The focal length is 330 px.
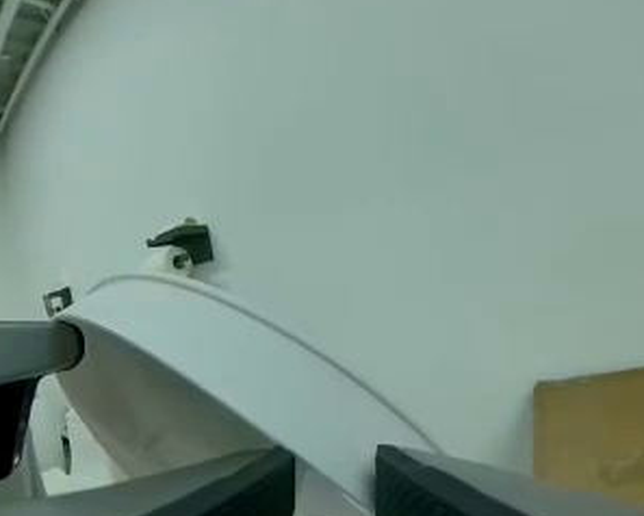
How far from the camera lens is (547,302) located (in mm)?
487

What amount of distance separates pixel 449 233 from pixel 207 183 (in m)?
0.61

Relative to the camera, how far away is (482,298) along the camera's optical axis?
0.54 metres

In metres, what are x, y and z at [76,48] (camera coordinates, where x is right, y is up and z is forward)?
(-1.142, 1.001, 1.208)

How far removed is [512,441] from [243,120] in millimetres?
915

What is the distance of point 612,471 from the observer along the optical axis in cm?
24.5

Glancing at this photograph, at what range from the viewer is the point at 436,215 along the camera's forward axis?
0.57m

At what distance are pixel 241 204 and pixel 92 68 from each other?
1.08 metres

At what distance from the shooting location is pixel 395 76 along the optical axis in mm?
578

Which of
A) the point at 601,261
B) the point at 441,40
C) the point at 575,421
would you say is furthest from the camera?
the point at 441,40

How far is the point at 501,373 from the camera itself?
1.740 feet

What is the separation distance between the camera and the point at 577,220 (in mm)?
454

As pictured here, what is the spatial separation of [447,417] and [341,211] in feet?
1.54

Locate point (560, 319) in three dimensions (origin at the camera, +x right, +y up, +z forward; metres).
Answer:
(0.407, -0.099, 0.477)

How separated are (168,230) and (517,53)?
855mm

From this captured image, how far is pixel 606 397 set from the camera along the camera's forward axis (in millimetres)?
376

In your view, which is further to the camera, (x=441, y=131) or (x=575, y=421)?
(x=441, y=131)

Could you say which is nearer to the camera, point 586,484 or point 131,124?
point 586,484

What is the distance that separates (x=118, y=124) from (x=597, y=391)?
1.49 m

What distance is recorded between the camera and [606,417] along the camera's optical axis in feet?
1.10

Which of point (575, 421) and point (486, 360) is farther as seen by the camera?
point (486, 360)

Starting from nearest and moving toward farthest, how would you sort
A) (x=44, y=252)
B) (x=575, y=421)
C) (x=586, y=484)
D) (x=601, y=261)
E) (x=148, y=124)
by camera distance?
1. (x=586, y=484)
2. (x=575, y=421)
3. (x=601, y=261)
4. (x=148, y=124)
5. (x=44, y=252)

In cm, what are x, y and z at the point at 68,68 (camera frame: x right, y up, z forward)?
(-122.2, 94.1, 125.9)
